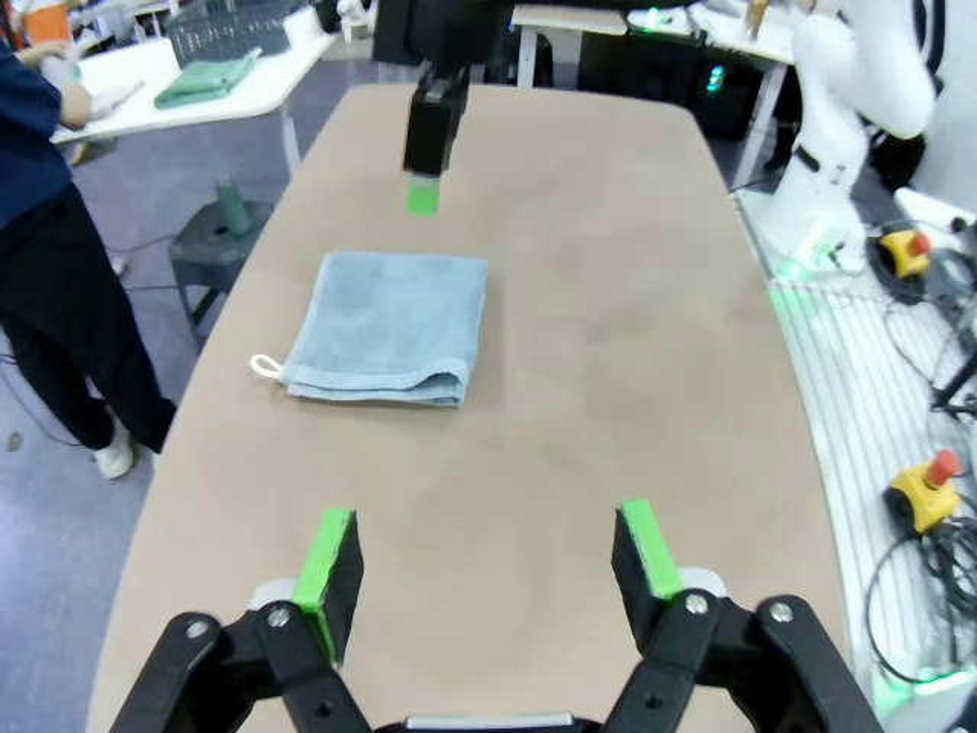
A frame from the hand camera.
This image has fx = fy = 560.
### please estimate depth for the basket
It's about 929 millimeters away.

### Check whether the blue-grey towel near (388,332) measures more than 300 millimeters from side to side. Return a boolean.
False

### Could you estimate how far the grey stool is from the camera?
Estimated at 1272 millimeters.

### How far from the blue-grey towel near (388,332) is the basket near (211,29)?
Around 960 millimeters.

